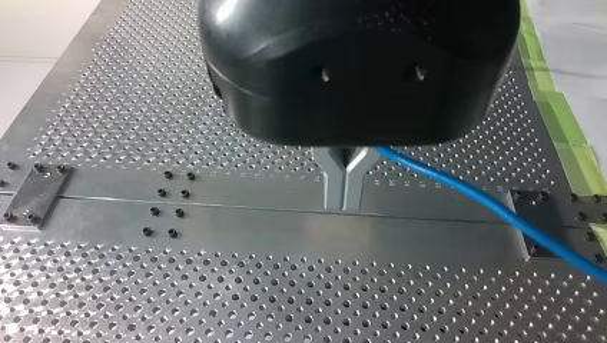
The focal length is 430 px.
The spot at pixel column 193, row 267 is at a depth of 0.491 m.
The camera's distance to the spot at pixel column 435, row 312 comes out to 0.462 m.
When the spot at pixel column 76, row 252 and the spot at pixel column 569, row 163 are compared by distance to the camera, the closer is the spot at pixel column 76, row 252.
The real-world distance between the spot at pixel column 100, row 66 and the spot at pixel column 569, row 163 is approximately 0.734 m.
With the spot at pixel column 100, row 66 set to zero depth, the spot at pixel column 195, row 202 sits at -0.177 m.
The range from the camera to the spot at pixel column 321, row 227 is 0.527 m.
